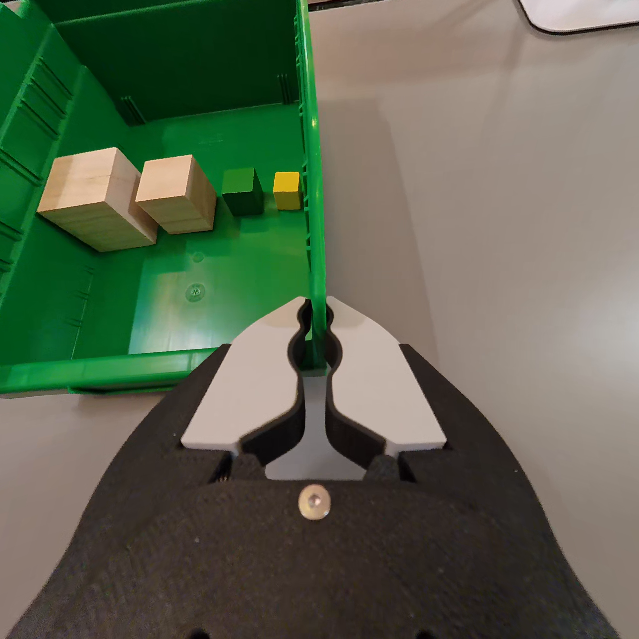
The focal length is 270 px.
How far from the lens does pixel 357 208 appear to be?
22.7 cm

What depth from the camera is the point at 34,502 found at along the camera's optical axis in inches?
6.85

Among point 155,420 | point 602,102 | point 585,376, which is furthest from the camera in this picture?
point 602,102

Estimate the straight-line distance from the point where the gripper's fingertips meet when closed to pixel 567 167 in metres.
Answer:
0.25

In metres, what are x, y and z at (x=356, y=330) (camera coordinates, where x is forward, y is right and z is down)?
(0.100, 0.014, 0.004)

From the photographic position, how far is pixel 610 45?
0.856 ft

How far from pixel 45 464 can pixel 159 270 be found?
0.15 meters

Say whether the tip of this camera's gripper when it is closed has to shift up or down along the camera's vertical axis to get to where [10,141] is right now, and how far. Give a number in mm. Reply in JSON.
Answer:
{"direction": "up", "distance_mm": 109}

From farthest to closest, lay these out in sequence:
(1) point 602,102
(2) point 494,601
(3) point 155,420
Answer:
(1) point 602,102, (3) point 155,420, (2) point 494,601

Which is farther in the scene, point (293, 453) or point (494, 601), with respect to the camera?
point (293, 453)

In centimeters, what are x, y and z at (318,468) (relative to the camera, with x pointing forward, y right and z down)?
(16.6, -0.1, 9.2)

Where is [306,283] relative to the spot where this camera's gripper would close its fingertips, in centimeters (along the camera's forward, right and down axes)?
(5.9, -0.9, -1.7)

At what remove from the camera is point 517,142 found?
234mm

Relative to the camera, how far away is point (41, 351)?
0.596 feet

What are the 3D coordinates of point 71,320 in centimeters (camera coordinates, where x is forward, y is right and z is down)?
(20.2, -18.7, 0.1)

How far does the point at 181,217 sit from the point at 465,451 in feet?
0.76

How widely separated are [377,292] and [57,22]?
333 millimetres

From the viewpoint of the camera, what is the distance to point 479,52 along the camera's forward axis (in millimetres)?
276

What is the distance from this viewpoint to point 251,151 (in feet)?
0.83

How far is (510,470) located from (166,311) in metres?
0.22

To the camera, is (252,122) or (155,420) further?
(252,122)

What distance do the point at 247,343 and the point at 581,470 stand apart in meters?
0.20

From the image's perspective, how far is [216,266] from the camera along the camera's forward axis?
21.5 centimetres

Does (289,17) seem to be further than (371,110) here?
No

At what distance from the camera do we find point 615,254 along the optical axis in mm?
192

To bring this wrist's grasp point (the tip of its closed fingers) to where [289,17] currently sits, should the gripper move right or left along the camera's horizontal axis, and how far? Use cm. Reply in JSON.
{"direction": "left", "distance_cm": 2.3}
